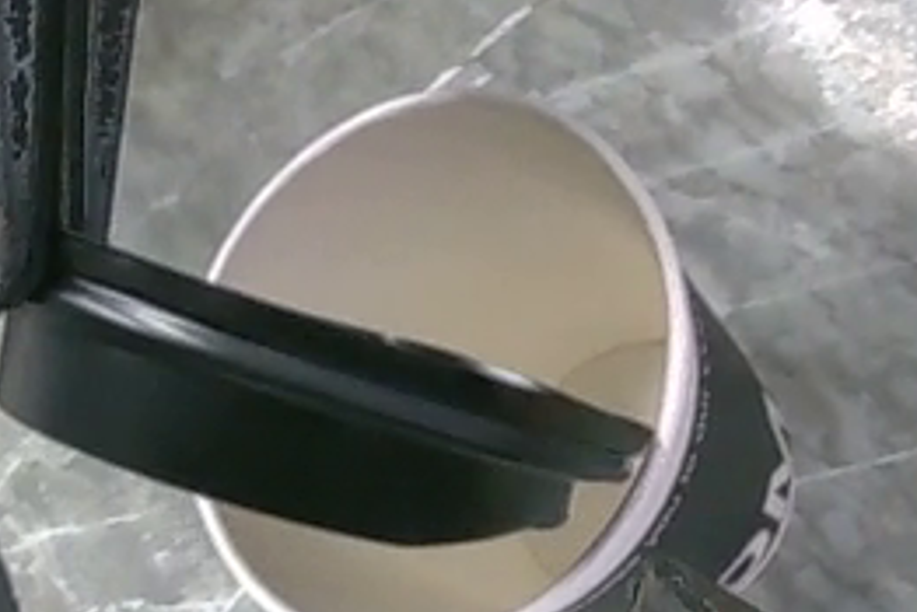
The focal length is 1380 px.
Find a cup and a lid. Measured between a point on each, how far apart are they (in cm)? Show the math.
Cup: pixel (463, 222), depth ≈ 24.1 cm
Lid: pixel (271, 410), depth ≈ 14.3 cm
Difference in the image plane ≈ 4.5 cm
Depth difference = 24.1 − 14.3 = 9.8 cm
Straight-line distance = √(difference in the image plane² + depth difference²) = √(4.5² + 9.8²) = 10.8 cm
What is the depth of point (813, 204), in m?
0.29
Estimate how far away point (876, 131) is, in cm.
29.0
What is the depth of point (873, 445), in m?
0.28
